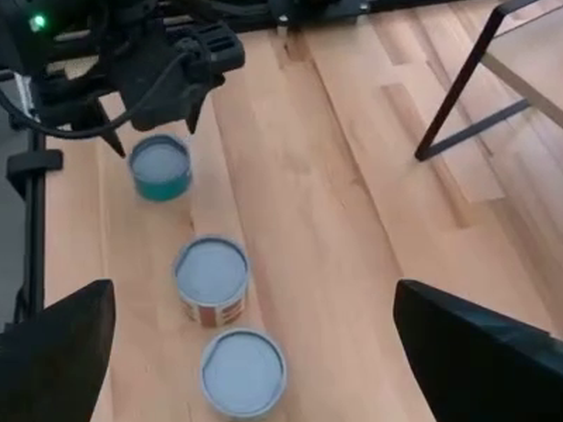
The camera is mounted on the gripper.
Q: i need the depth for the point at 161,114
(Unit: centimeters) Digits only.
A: 33.3
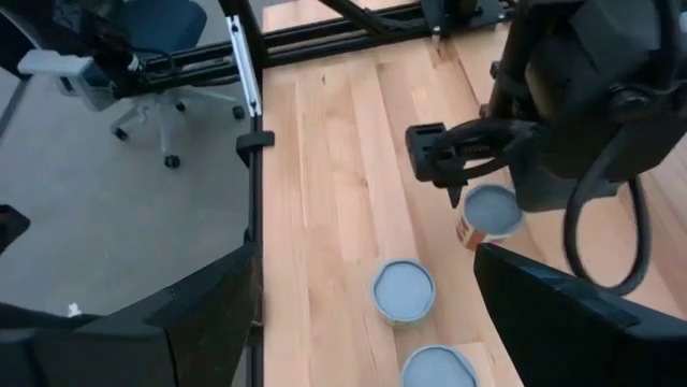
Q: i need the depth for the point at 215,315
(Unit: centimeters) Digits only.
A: 7.4
